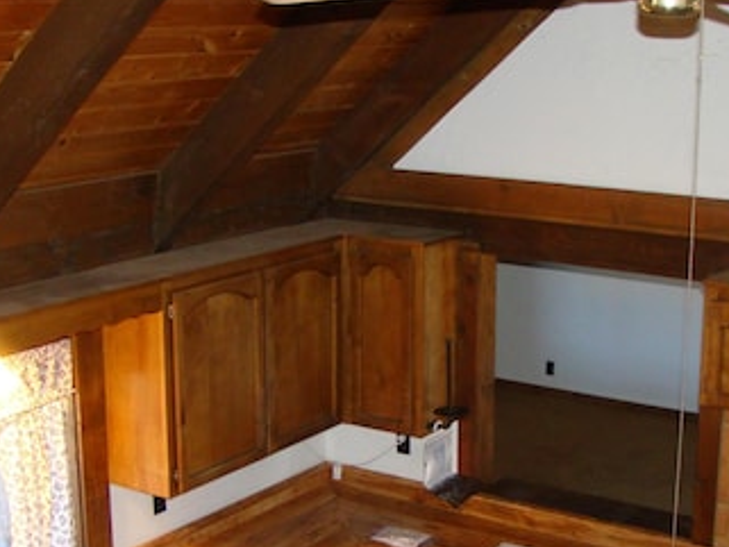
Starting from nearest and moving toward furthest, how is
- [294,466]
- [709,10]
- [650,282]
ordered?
[709,10]
[294,466]
[650,282]

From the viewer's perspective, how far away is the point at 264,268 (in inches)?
180

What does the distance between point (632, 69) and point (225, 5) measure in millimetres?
1559

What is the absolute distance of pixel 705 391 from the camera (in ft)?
14.5

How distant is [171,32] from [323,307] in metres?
1.51

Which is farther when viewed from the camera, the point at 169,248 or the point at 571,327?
the point at 571,327

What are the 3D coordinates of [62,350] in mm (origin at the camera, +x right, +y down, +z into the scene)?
(-975, 251, 4212)

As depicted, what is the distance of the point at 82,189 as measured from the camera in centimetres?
419

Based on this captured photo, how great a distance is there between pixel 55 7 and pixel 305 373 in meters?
1.99

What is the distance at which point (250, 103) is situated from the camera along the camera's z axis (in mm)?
4233

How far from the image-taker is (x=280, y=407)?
476 cm

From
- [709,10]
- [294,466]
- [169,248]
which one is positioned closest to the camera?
[709,10]

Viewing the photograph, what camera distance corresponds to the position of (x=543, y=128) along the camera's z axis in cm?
481

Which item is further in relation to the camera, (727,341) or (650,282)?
(650,282)

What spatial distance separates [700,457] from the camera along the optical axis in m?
4.59

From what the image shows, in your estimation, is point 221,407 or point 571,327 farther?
point 571,327

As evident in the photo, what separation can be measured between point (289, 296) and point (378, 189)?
2.42 feet

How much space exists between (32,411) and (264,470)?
4.42 ft

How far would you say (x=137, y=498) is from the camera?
4.67m

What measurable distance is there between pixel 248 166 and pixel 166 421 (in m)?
1.06

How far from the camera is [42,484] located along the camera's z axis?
4234 millimetres

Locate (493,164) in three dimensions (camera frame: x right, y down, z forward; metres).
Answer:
(0.50, -0.42, 4.96)

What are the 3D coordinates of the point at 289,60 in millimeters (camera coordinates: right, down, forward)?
(-234, -670, 4120)
